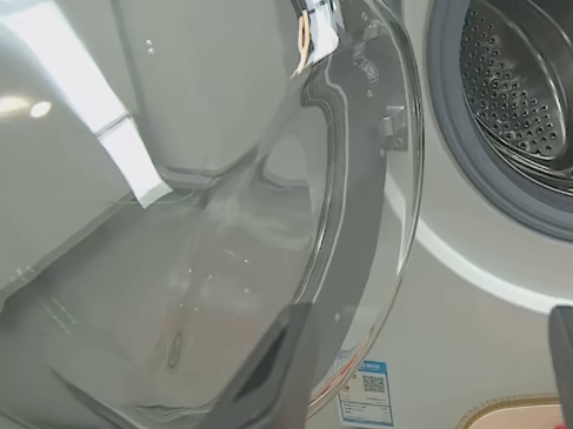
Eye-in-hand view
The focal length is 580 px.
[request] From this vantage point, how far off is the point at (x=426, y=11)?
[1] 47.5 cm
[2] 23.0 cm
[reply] 1
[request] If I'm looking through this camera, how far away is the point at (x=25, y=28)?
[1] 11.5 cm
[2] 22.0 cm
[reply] 2
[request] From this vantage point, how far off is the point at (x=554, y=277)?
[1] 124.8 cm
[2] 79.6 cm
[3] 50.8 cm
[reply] 3
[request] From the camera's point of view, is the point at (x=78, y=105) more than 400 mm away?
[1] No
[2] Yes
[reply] 1
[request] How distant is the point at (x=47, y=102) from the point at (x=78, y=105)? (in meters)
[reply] 0.010 m
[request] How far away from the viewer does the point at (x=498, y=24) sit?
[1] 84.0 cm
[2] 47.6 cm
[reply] 2
